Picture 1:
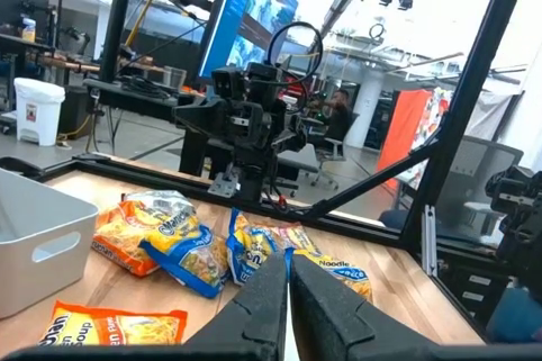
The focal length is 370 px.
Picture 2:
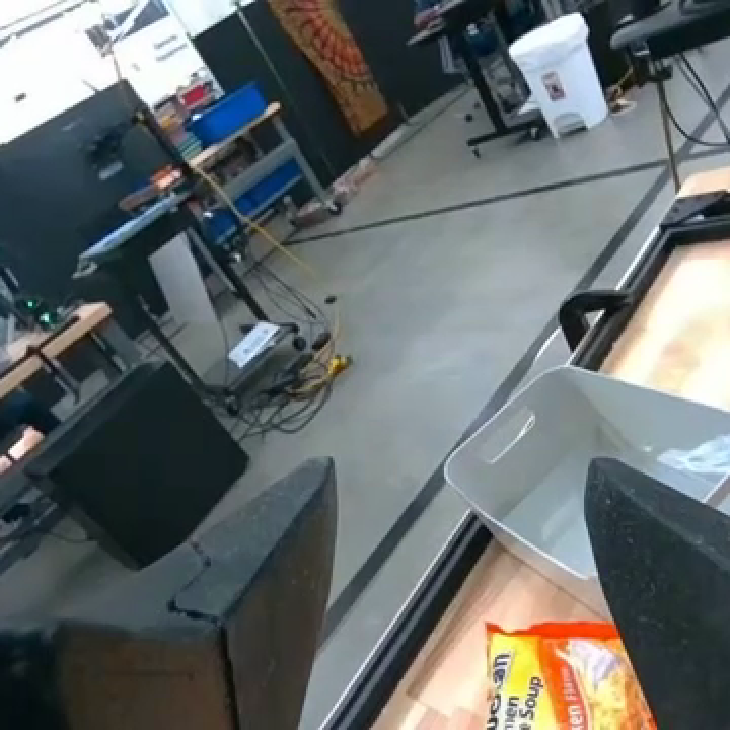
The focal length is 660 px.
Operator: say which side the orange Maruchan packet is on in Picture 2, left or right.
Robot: right
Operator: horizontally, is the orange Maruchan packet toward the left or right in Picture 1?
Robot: left
